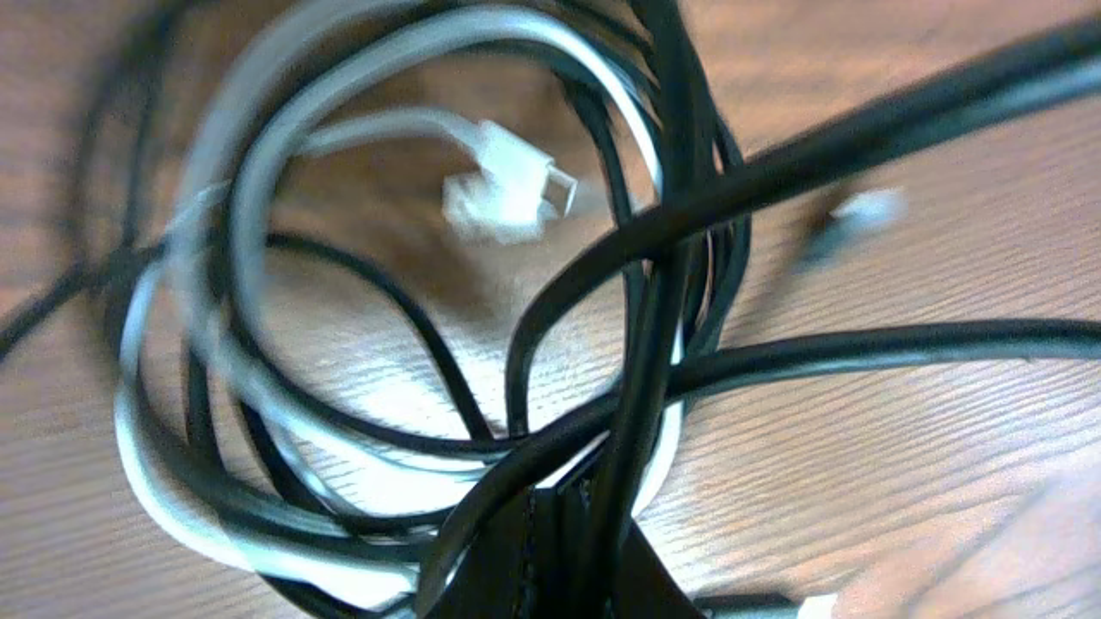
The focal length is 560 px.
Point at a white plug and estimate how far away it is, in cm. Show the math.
Location: (506, 198)
Opposite edges: (482, 236), (535, 148)
Size in pixels = √((535 − 482)² + (236 − 148)²) = 103 px
True size ≈ 3.1 cm
Distance from the camera = focal length × true size ÷ size in pixels = 560 × 3.1 ÷ 103 = 16.9 cm
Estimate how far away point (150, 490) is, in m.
0.158
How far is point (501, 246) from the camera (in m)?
0.171
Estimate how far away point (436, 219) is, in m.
0.164
